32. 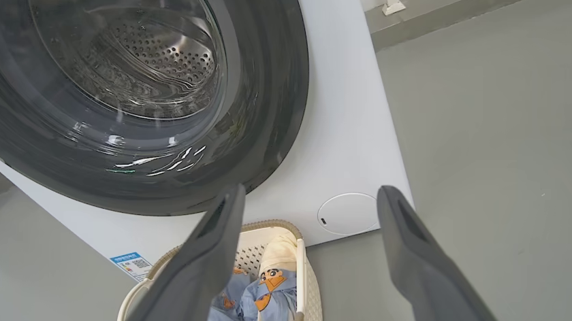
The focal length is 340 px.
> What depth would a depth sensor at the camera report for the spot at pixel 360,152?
47.1 centimetres
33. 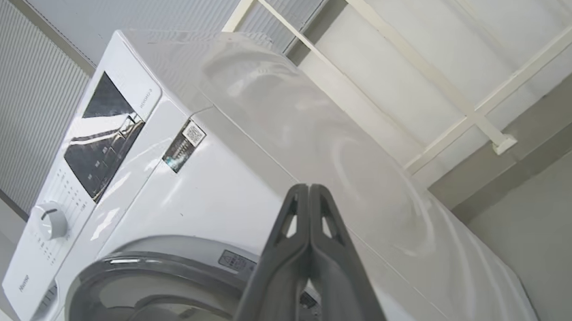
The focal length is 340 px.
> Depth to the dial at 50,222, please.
47.0 centimetres
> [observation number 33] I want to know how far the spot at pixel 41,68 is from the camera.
138.8 centimetres
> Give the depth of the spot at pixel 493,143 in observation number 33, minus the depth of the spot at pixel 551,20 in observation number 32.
19.4 centimetres
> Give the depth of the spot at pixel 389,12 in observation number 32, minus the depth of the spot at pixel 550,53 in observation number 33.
22.8 centimetres
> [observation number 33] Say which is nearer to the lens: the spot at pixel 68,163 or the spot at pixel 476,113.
The spot at pixel 68,163
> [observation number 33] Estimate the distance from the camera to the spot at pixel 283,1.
104.5 centimetres
